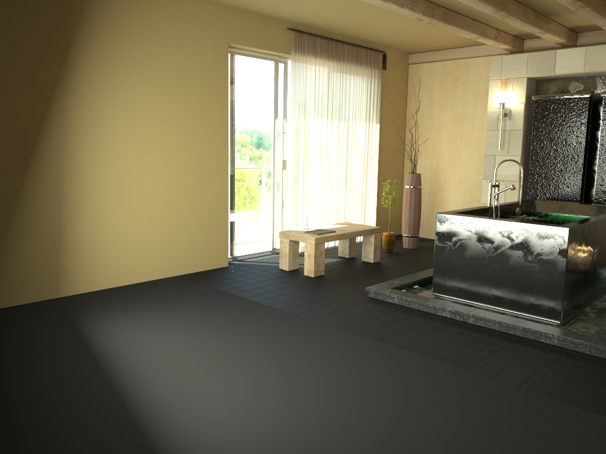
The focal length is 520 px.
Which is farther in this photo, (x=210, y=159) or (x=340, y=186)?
(x=340, y=186)

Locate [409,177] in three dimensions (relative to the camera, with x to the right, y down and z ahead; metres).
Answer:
(1.36, -0.53, 6.73)

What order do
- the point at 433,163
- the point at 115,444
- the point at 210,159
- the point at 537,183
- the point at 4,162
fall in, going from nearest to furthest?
the point at 115,444, the point at 4,162, the point at 210,159, the point at 537,183, the point at 433,163

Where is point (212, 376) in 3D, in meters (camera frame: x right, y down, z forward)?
(-0.51, 0.88, 2.94)

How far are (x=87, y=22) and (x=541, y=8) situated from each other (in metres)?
4.17

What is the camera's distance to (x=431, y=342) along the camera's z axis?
3.52 m

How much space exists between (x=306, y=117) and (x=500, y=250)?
9.68 feet

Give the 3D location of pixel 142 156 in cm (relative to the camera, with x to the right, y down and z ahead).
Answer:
(-146, -57, 477)

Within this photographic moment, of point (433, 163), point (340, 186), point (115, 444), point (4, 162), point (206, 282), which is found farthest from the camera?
point (433, 163)

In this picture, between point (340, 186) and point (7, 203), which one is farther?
point (340, 186)

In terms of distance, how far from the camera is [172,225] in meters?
5.08

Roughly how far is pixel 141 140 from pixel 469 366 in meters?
3.34

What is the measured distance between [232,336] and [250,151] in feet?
9.19

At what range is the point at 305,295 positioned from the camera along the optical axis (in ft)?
15.0

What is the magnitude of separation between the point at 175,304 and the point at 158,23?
2517mm

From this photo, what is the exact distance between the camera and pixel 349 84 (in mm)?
6672

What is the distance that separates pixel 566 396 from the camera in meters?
2.78

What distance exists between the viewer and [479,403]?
106 inches

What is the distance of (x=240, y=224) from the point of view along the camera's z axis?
5907 millimetres

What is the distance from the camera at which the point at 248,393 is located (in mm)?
2744

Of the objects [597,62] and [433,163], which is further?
[433,163]

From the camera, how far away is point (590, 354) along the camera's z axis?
3.36 meters

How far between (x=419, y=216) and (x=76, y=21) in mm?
4479
